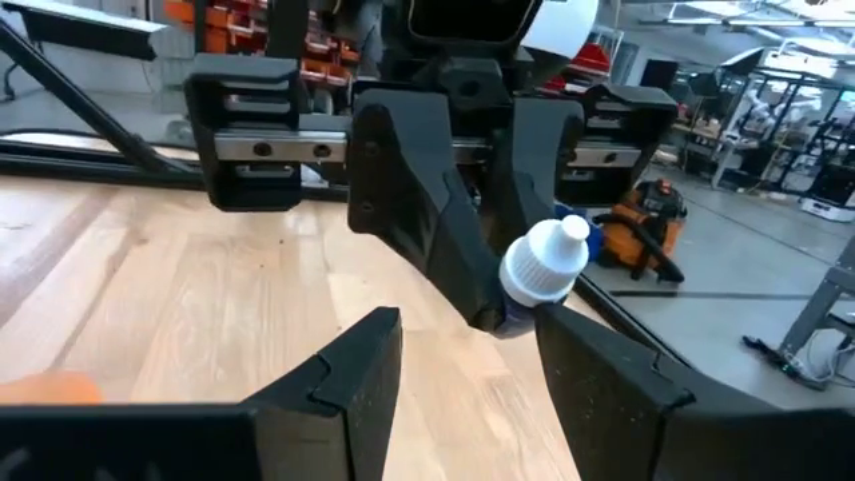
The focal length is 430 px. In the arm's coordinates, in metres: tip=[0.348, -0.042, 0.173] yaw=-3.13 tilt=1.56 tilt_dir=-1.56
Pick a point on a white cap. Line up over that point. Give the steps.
White cap: pixel (547, 265)
Spot straight below the gripper: (470, 316)
Gap right in the image ≈ 0.011 m
Gap up in the image ≈ -0.010 m, ignoring height (the point only appears above the landing spot because of the viewpoint)
Image right, in the arm's axes = (cos(yaw), sin(yaw)) = (cos(-3.13), sin(-3.13)) = (-1.000, -0.012)
Image up, in the arm's axes = (-sin(yaw), cos(yaw)) = (0.012, -1.000)
Move = gap right × image right + gap up × image up = 0.011 × (-1.000, -0.012) + (-0.010) × (0.012, -1.000) = (-0.011, 0.010) m
Target = tip + move = (0.348, -0.042) + (-0.011, 0.010) = (0.337, -0.032) m
Distance to move = √((-0.011)² + 0.010²) = 0.015 m
Already lined up (within 0.02 m)? 0.015 < 0.02, so yes
